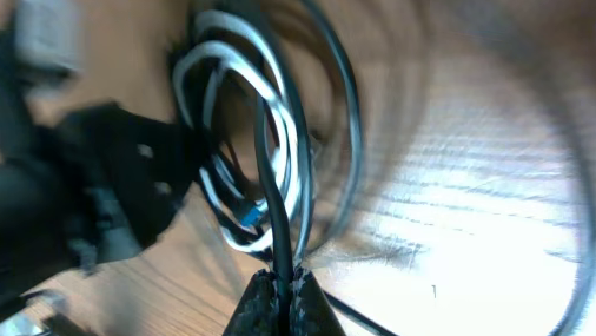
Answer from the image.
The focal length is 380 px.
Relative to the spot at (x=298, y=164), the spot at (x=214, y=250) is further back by 8.0 centimetres.
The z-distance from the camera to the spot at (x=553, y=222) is 14.8 centimetres.
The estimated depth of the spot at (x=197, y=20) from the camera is 24.0 centimetres.
